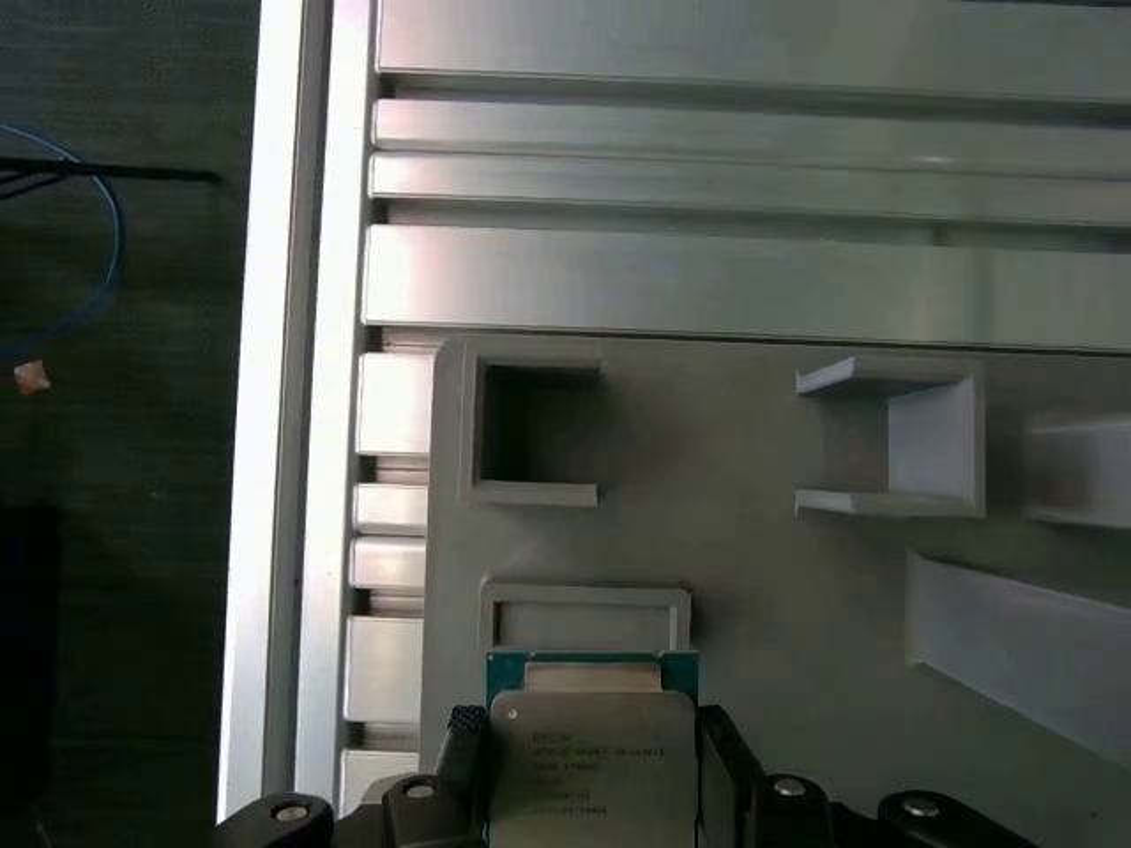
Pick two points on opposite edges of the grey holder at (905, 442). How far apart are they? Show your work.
Actual size ≈ 3.8 cm
Edge pixels: (889, 357), (889, 516)
Size in the image = 516 − 357 = 159 px
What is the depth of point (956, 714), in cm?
20.3
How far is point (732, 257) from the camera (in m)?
0.214
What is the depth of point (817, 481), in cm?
20.5
